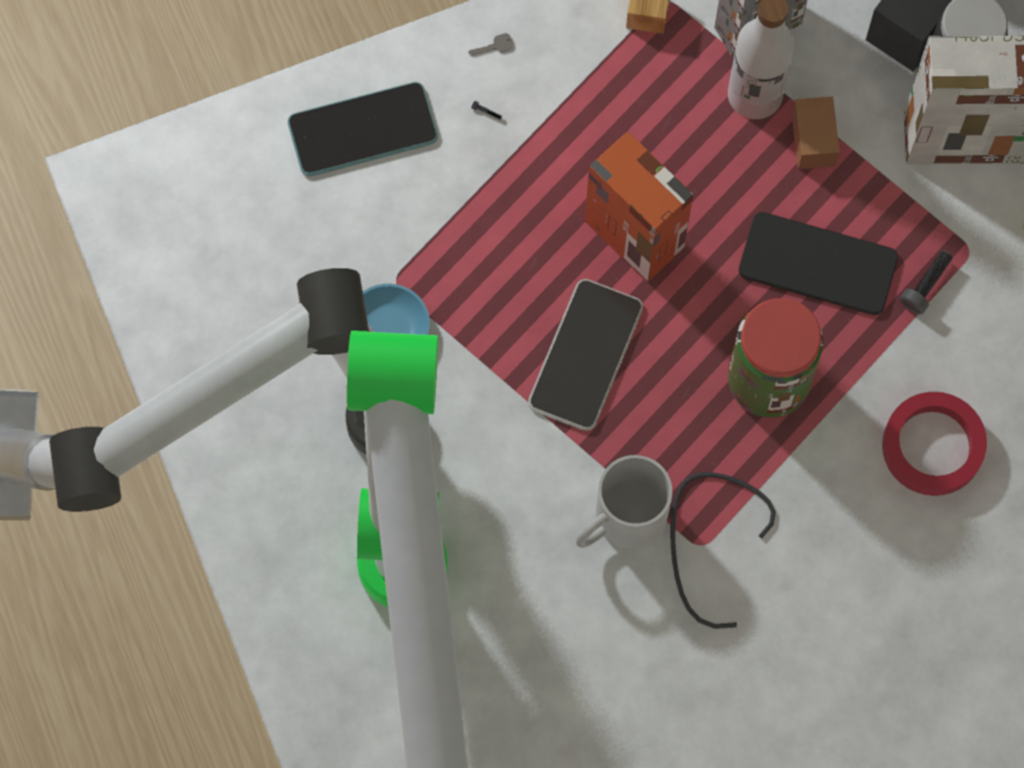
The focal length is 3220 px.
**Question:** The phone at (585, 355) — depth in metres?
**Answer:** about 3.41 m

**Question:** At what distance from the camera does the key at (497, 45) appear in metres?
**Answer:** about 3.52 m

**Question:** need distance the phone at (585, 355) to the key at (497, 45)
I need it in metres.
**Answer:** about 0.37 m

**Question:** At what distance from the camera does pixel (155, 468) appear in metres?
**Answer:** about 4.33 m

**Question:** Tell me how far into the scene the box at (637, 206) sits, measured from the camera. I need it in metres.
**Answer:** about 3.29 m

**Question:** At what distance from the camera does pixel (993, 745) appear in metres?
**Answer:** about 3.30 m

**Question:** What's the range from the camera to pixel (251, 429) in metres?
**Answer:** about 3.39 m

